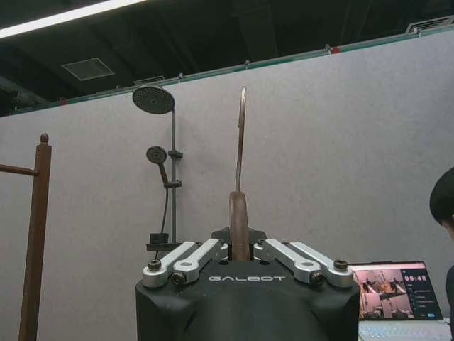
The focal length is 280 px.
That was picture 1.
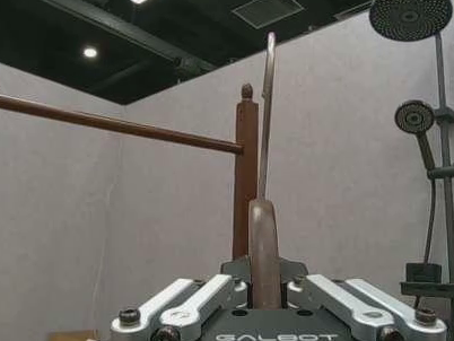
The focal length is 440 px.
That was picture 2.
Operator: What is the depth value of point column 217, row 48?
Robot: 5.42 metres.
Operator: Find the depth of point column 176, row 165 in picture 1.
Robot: 1.78 metres.
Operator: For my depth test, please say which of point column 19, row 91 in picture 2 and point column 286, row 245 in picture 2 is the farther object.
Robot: Point column 19, row 91 in picture 2.
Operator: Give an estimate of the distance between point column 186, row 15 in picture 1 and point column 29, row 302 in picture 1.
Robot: 3.87 metres.
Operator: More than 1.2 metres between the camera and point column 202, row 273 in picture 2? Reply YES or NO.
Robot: YES.
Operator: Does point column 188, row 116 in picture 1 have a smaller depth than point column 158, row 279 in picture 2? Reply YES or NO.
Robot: YES.
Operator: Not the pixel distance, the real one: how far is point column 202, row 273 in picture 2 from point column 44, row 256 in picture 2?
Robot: 0.97 metres.
